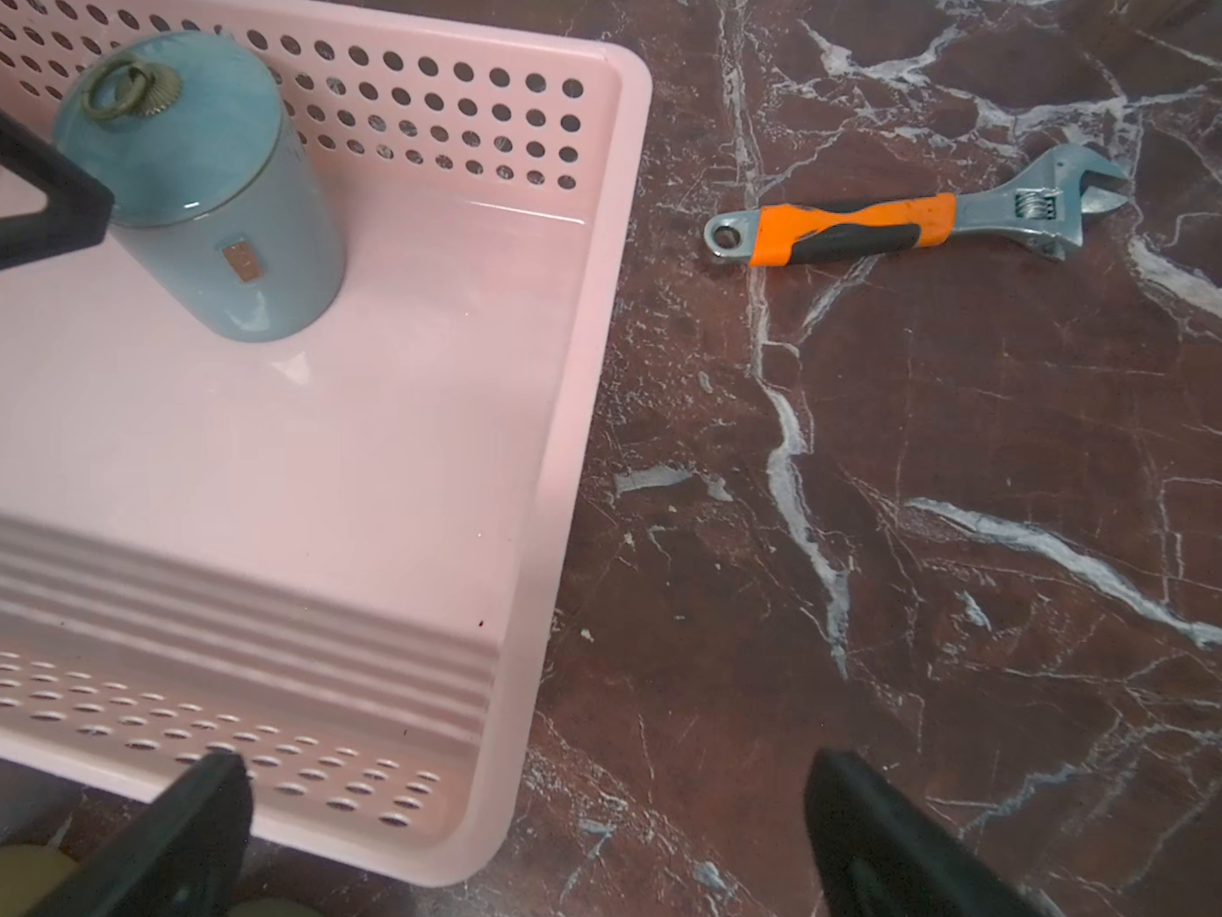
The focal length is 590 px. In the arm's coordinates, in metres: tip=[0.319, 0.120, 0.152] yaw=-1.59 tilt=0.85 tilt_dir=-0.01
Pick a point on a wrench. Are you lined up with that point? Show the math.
Wrench: pixel (909, 221)
Spot straight below the gripper: (528, 753)
Offset right in the picture ≈ 0.176 m
Offset up in the picture ≈ 0.206 m
Picture right, in the arm's axes = (cos(yaw), sin(yaw)) = (cos(-1.59), sin(-1.59)) = (-0.019, -1.000)
Picture up, in the arm's axes = (-sin(yaw), cos(yaw)) = (1.000, -0.019)
Move = offset right × picture right + offset up × picture up = 0.176 × (-0.019, -1.000) + 0.206 × (1.000, -0.019) = (0.203, -0.180) m
Goal = tip + move = (0.319, 0.120) + (0.203, -0.180) = (0.522, -0.060) m
Distance to move = √(0.203² + (-0.180)²) = 0.271 m
Lined up (within 0.02 m)? 0.271 ≥ 0.02, so no
